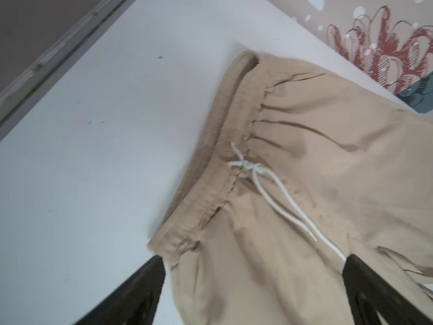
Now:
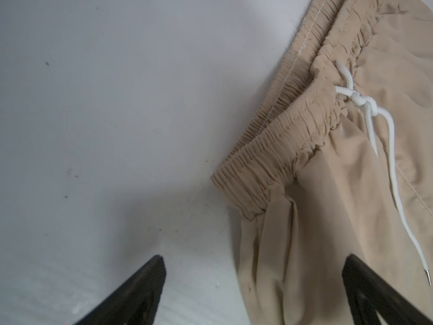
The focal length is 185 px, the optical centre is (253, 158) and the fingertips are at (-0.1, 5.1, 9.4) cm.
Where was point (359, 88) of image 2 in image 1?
[252, 154]
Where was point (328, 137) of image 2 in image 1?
[227, 198]
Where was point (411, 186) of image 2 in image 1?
[314, 209]
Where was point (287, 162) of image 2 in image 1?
[190, 229]
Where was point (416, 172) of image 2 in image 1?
[311, 200]
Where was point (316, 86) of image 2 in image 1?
[210, 172]
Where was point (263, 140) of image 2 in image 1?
[172, 220]
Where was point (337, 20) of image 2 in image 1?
[229, 113]
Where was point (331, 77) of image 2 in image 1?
[227, 155]
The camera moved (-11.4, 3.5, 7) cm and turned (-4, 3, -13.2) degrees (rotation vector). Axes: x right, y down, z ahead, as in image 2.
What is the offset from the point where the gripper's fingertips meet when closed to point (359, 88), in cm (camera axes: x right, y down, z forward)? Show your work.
Match in image 1: (252, 154)
Lens distortion: small
With the camera's turn undone = (252, 154) rotated by (4, -3, 13.2) degrees = (245, 140)
Disparity in x = 245 − 359 = -114 px
Pixels from centre = 245 − 253 = -8 px
Depth = (focal length × move right − pixels from centre × move ahead) ÷ disparity = (185 × (-11.4) − (-8) × 7) ÷ (-114) = (-2109 − (-56)) ÷ (-114) = -2053 ÷ (-114) = 18.0 cm
Right of the camera ≈ 10.4 cm
Down from the camera ≈ -6.4 cm
From the fingertips = (right, down, depth) − fingertips = (10.4, -6.4, 18.0) − (-0.1, 5.1, 9.4) = (10.5, -11.5, 8.6) cm
If I closed now, would that point be between the fingertips? no
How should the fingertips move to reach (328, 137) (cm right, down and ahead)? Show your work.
Match in image 1: (227, 198)
Lens distortion: small
With the camera's turn undone = (227, 198) rotated by (4, -3, 13.2) degrees = (210, 177)
Disparity in x = 210 − 328 = -118 px
Pixels from centre = 210 − 253 = -43 px
Depth = (focal length × move right − pixels from centre × move ahead) ÷ disparity = (185 × (-11.4) − (-43) × 7) ÷ (-118) = (-2109 − (-301)) ÷ (-118) = -1808 ÷ (-118) = 15.3 cm
Right of the camera ≈ 6.3 cm
Down from the camera ≈ -1.6 cm
From the fingertips = (right, down, depth) − fingertips = (6.3, -1.6, 15.3) − (-0.1, 5.1, 9.4) = (6.4, -6.7, 5.9) cm
If I closed now, would that point be between the fingertips? no
